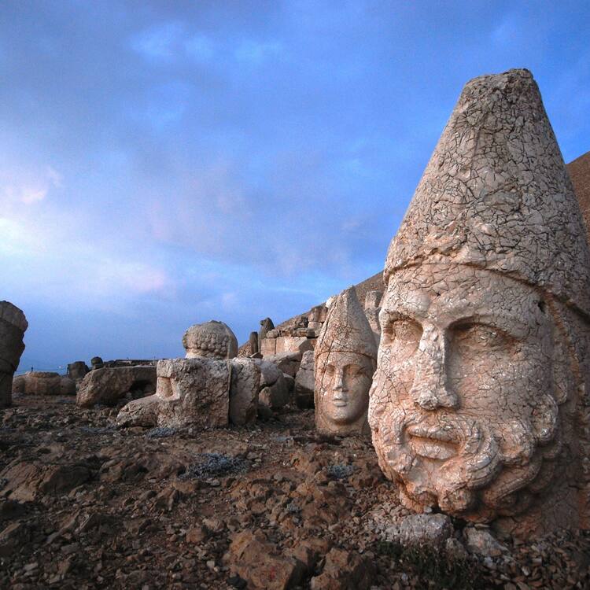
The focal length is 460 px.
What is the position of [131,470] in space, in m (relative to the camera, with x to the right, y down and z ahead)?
(-1.52, 1.62, 4.27)

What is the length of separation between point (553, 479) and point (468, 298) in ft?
4.16

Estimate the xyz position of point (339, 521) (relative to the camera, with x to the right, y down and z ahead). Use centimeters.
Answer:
(31, 160, 325)

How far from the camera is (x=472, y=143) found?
10.7 feet

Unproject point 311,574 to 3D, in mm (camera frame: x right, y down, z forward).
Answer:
(92, 1599, 2627)

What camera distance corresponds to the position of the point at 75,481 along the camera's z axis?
4000mm

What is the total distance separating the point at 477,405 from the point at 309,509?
145 centimetres

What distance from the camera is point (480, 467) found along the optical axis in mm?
2725

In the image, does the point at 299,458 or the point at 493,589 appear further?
the point at 299,458

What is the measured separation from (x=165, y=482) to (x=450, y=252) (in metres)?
3.17

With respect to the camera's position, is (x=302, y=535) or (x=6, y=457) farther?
(x=6, y=457)

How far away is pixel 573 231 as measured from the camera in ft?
10.7

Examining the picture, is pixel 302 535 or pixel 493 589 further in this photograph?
pixel 302 535

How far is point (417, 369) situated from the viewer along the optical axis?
3043 millimetres

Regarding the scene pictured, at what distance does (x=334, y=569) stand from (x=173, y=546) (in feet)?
3.56

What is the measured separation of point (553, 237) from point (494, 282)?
1.87 ft

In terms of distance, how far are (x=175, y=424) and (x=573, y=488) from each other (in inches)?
196

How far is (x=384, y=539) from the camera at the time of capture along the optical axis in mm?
2967

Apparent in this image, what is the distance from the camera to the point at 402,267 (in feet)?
11.1

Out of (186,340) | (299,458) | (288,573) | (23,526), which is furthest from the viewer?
(186,340)

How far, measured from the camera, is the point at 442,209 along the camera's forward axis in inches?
127

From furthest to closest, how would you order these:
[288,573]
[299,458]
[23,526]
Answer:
1. [299,458]
2. [23,526]
3. [288,573]

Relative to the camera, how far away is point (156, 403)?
667 centimetres
